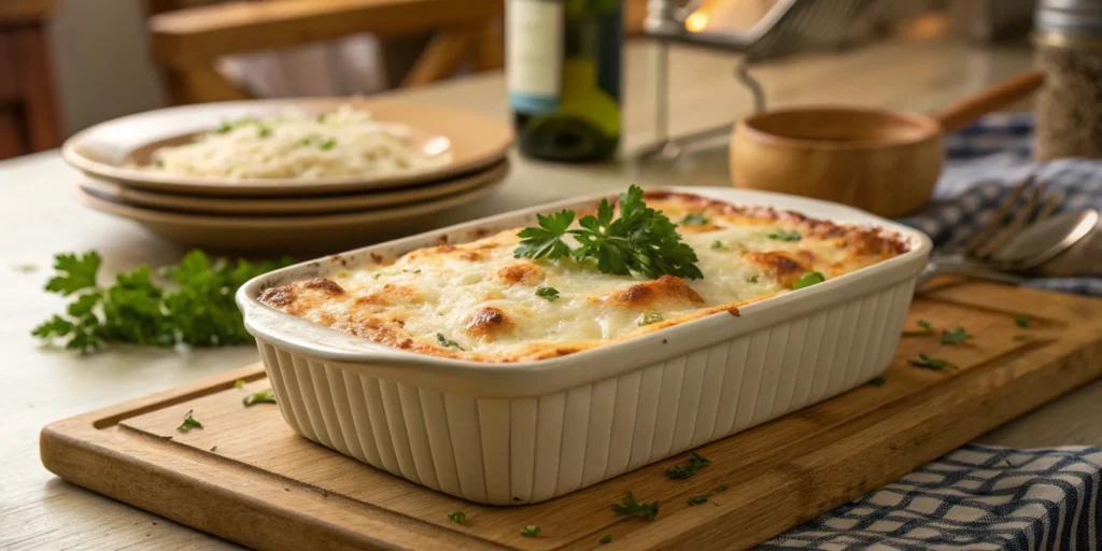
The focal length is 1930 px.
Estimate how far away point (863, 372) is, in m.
0.84
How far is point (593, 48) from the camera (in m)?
1.20
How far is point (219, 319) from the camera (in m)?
0.91
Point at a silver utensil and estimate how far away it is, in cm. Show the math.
Location: (1017, 238)
Opposite edges: (918, 282), (1092, 210)
Span in pixels = sqrt((1092 - 918)^2 + (282 - 210)^2) = 188 px
True span: about 9.7 cm
Distance from the camera = focal length * true span / span in pixels = 1930 * 9.7 / 188 = 99.6 cm
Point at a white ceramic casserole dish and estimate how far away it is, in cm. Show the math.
Location: (584, 385)
Opposite edges: (281, 408), (899, 330)
Span in pixels = sqrt((899 - 281)^2 + (408 - 330)^2) = 623 px
True span: about 24.0 cm
Distance from the camera = focal length * true span / span in pixels = 1930 * 24.0 / 623 = 74.3 cm
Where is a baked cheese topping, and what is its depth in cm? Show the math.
Location: (568, 288)
Opposite edges: (265, 302), (904, 244)
Span in pixels = sqrt((904 - 265)^2 + (302 - 244)^2) = 642 px
True span: about 26.4 cm
Distance from the camera = focal length * true span / span in pixels = 1930 * 26.4 / 642 = 79.4 cm
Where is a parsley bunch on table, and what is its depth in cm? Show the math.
Location: (151, 304)
Opposite edges: (32, 331), (290, 262)
Span in pixels = sqrt((290 - 32)^2 + (331 - 262)^2) = 267 px
True span: about 12.7 cm
Distance from the camera = focal length * true span / span in pixels = 1930 * 12.7 / 267 = 91.8 cm
